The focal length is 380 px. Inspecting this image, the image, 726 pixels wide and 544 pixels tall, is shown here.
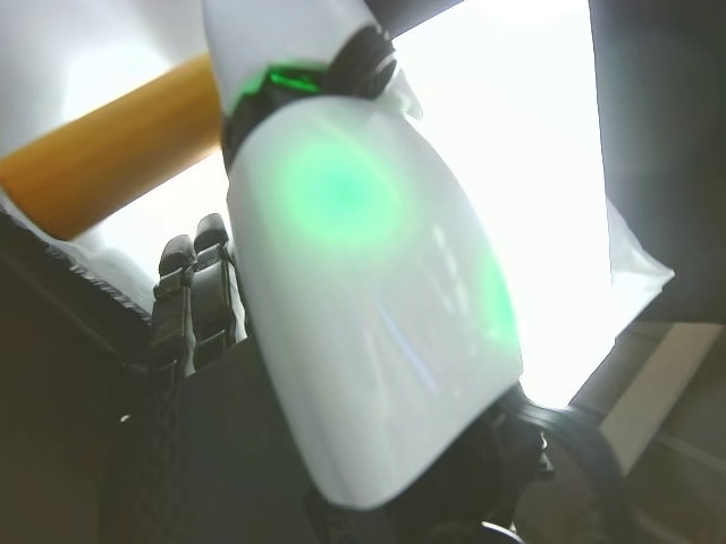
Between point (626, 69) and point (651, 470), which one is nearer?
point (626, 69)

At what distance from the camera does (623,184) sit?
555 mm

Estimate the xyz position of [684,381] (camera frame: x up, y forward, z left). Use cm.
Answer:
(-39.8, 190.3, -160.0)

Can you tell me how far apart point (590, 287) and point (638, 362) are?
5.923 ft

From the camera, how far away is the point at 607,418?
1895 mm

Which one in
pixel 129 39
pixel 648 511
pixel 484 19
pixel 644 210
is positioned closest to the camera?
pixel 129 39

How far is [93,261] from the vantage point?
0.834 feet

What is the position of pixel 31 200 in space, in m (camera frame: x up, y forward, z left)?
(0.030, 0.105, 0.100)

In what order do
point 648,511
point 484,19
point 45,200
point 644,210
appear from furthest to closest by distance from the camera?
point 648,511 > point 644,210 > point 484,19 > point 45,200

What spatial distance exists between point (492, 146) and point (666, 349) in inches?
84.91

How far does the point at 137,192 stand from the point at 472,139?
361 millimetres

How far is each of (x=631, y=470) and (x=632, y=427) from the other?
0.213 m

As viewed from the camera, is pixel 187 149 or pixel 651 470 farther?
pixel 651 470

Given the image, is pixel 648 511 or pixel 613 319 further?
pixel 648 511

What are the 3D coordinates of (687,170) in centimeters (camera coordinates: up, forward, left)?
(19.4, 52.4, -44.6)

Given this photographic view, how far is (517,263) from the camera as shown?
0.500m

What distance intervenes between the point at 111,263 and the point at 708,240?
82.7cm

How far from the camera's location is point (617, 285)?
2.102ft

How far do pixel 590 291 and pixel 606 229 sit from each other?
0.102 meters

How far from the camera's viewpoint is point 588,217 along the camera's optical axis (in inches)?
21.05

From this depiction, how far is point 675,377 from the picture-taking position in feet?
6.283

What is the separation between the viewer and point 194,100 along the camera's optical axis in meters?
0.114

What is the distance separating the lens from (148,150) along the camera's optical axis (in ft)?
0.371
